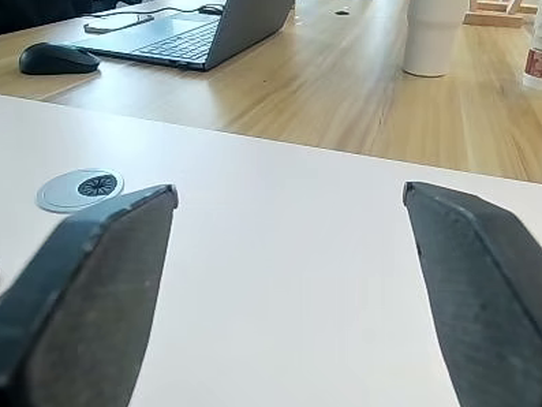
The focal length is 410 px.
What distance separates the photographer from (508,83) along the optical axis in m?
0.594

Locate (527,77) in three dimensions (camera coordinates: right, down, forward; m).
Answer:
(0.370, -0.182, 0.583)

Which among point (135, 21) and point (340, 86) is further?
point (135, 21)

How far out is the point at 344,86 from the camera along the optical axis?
576 millimetres

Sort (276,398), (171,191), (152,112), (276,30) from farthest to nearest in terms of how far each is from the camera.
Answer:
(276,30) → (152,112) → (276,398) → (171,191)

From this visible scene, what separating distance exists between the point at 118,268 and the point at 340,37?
0.893 meters

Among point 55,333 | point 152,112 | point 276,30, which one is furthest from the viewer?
point 276,30

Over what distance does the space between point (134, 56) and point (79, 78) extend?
11.2 centimetres

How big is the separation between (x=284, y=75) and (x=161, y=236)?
0.554 metres

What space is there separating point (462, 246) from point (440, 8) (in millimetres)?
590

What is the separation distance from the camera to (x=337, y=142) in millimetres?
429

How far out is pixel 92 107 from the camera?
1.633 ft

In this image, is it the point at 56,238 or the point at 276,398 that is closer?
the point at 56,238

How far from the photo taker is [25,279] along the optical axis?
62 millimetres

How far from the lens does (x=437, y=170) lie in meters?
0.362

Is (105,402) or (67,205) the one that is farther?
(67,205)

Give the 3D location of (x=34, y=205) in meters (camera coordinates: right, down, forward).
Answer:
(-0.178, 0.001, 0.317)

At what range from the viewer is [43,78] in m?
0.580

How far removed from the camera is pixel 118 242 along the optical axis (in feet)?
0.239

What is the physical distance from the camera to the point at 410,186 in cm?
10.5

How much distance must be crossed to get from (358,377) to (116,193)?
22.7 centimetres

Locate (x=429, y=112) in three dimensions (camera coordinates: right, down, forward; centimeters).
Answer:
(19.3, -11.1, 49.5)

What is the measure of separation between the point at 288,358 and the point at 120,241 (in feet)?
0.523
